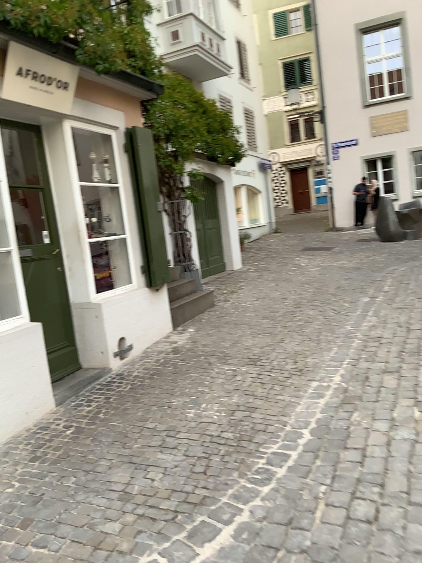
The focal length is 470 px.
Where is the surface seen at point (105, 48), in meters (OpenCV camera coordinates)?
(-0.87, -1.90, 3.86)

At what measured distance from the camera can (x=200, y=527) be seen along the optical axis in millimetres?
2119

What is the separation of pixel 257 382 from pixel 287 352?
31.2 inches

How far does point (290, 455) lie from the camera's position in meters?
2.66

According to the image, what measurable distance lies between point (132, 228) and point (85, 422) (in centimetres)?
221

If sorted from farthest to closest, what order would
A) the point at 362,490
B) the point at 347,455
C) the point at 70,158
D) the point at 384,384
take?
the point at 70,158 → the point at 384,384 → the point at 347,455 → the point at 362,490

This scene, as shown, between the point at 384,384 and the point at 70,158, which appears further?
the point at 70,158

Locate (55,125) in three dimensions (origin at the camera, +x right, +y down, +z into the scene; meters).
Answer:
(-1.38, -1.36, 4.12)

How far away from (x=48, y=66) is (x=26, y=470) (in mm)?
2980

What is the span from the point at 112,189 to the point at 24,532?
10.9ft

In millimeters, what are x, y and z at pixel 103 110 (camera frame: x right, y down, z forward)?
(-1038, -1624, 4488)

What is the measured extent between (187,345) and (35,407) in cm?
179

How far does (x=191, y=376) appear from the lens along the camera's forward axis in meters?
4.07

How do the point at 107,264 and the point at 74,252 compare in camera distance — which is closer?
the point at 74,252

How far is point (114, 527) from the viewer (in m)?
2.18

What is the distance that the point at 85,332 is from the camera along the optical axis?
4.36 metres

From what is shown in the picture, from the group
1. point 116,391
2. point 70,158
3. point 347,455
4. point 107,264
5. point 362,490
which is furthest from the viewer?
point 107,264

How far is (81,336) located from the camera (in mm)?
4391

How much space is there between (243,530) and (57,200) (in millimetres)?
3223

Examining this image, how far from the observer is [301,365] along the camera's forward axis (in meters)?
4.11

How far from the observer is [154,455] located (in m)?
2.80

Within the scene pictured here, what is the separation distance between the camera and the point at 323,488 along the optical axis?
231cm

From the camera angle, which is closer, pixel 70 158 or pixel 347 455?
pixel 347 455
